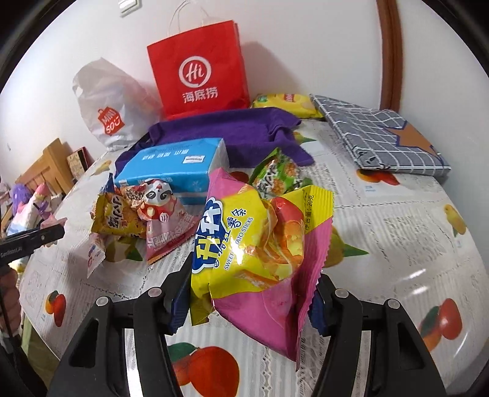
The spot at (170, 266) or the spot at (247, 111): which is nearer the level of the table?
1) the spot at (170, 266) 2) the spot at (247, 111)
1) the spot at (170, 266)
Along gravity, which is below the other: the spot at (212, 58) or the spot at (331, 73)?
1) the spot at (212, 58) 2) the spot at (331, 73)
2) the spot at (331, 73)
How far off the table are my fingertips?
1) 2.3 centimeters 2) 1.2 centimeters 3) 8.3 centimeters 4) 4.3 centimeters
4) 4.3 centimeters
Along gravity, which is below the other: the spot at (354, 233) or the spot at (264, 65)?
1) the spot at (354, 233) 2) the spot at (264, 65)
1) the spot at (354, 233)
